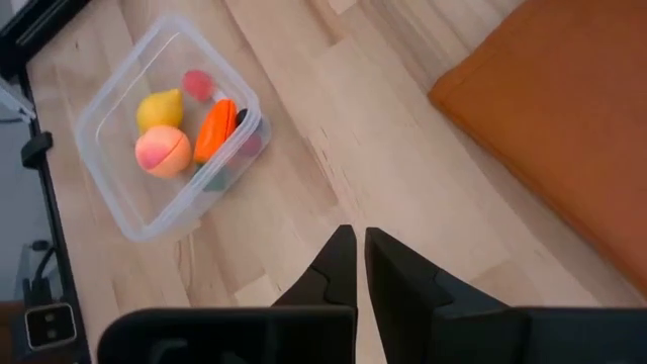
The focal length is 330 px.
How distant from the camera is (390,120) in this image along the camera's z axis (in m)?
0.290

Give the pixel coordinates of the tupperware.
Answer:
(142,206)

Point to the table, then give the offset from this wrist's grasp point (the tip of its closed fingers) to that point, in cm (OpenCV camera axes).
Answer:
[334,131], offset (0.0, -6.8, 19.8)

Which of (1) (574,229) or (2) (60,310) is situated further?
(2) (60,310)

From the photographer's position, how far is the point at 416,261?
7.9 centimetres

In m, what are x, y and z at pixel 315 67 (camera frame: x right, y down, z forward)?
(-0.007, -0.118, 0.327)

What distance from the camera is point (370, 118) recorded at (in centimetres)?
29.7

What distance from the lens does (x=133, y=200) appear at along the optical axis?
0.382m

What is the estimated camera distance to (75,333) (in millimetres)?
361

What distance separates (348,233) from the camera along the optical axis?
9.9cm

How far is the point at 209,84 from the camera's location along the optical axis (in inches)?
13.91

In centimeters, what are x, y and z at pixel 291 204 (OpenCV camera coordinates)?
(-2.9, 1.8, 30.9)

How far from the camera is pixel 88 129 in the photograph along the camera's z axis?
33.7 cm

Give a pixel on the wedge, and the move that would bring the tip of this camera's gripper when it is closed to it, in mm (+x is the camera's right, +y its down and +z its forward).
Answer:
(566, 111), offset (168, -73, 129)

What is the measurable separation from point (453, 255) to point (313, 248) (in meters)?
0.117

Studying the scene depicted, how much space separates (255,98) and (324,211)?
0.114 m

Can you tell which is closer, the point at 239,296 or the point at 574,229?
the point at 574,229

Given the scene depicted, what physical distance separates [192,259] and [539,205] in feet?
1.038

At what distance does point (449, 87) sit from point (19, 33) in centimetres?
63.9

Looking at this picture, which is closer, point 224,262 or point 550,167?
point 550,167
